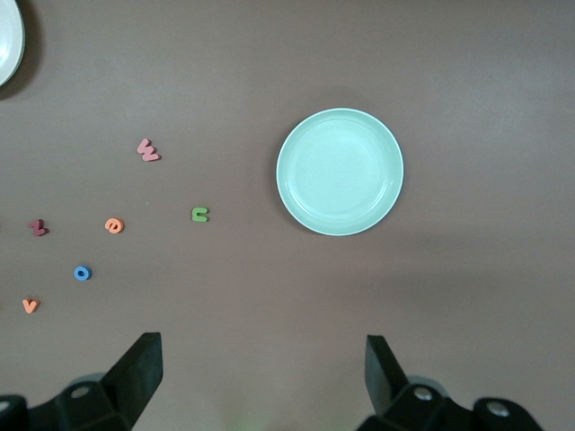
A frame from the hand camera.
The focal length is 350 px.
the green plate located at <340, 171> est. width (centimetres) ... 20
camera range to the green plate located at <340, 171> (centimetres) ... 56
